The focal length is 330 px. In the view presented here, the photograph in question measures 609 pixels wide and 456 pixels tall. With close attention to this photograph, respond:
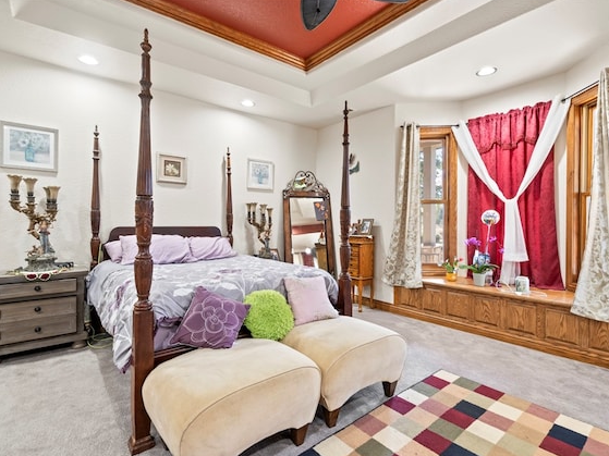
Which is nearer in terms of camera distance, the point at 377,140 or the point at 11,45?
the point at 11,45

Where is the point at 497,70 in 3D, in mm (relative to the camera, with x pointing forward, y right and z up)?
(3275, 1970, 1614)

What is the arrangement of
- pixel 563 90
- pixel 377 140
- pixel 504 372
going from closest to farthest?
pixel 504 372 → pixel 563 90 → pixel 377 140

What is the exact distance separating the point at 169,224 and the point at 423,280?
3205mm

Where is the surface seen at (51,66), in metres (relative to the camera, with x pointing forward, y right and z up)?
(3.28, -2.51, 1.60)

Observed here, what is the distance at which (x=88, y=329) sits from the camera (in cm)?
325

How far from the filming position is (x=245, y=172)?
4.63 meters

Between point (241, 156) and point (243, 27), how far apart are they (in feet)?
5.74

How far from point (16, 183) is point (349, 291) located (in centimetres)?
307

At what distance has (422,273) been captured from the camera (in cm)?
423

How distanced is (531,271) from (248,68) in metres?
3.89

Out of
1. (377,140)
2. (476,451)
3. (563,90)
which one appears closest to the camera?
(476,451)

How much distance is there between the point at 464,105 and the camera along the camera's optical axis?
4.16 meters

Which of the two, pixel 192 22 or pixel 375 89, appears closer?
pixel 192 22

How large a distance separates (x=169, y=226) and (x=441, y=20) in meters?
3.56

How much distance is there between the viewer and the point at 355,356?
1.95 metres

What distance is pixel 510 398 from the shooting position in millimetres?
2159

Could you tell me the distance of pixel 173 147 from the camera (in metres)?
4.06

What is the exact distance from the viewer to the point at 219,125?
4.40 meters

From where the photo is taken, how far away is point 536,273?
3491 millimetres

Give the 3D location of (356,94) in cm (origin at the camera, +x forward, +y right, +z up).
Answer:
(388, 63, 161)

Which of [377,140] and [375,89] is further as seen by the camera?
[377,140]

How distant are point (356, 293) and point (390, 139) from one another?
7.15 ft
